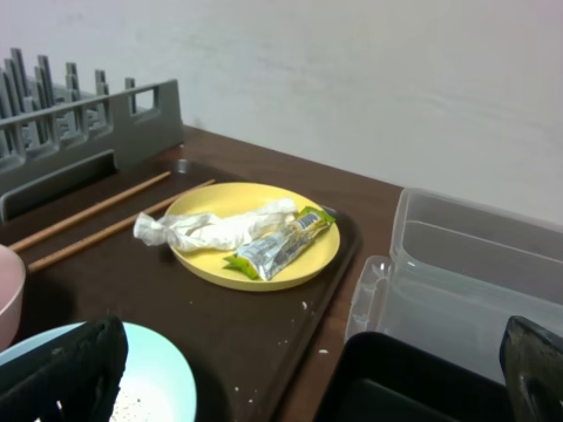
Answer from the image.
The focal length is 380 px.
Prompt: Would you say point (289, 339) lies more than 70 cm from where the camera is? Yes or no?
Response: no

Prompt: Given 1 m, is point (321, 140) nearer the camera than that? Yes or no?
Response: yes

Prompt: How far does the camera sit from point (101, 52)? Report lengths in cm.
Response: 70.3 cm

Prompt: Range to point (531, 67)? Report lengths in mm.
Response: 468 mm

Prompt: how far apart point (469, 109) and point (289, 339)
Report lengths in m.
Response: 0.413 m

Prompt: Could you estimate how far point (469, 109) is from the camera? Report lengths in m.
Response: 0.517 m

